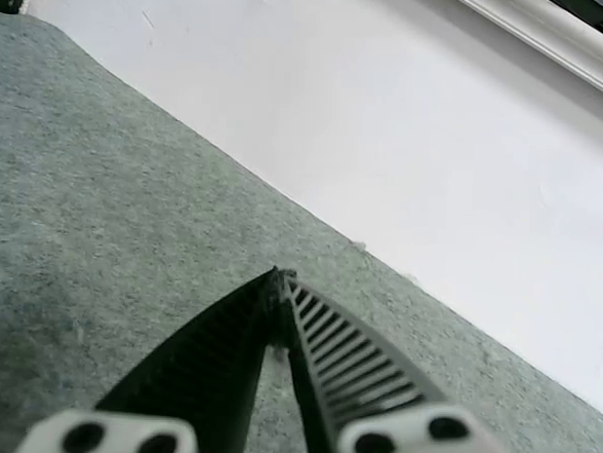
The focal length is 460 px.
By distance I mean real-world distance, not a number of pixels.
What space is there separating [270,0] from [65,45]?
0.24m

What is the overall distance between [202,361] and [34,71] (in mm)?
434

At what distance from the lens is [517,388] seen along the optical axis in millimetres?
426

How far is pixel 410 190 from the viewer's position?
450mm

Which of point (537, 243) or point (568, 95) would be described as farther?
point (537, 243)

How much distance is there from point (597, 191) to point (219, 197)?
0.33m

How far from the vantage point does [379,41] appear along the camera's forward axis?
0.41 meters

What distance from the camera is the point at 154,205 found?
0.36 m

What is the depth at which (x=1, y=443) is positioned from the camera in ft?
0.61

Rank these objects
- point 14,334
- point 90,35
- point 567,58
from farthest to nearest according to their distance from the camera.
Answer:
point 90,35
point 567,58
point 14,334

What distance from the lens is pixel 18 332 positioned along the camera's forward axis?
0.739ft

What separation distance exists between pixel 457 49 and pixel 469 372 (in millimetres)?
276

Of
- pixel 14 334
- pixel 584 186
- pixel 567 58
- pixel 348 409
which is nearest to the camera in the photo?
pixel 348 409

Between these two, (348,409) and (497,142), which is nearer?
(348,409)

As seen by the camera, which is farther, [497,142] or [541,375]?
[541,375]

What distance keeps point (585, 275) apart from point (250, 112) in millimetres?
354

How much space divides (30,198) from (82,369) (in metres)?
0.13

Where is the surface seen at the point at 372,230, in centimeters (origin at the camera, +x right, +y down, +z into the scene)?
(7.3, 0.4, 47.5)

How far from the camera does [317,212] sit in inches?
19.11

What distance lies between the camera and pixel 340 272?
0.42m

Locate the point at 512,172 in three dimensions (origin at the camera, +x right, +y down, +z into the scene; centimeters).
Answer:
(18.8, -4.9, 41.9)

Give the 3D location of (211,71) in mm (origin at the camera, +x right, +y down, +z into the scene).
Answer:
(-91, -157, 465)

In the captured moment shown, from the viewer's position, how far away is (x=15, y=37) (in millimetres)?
452
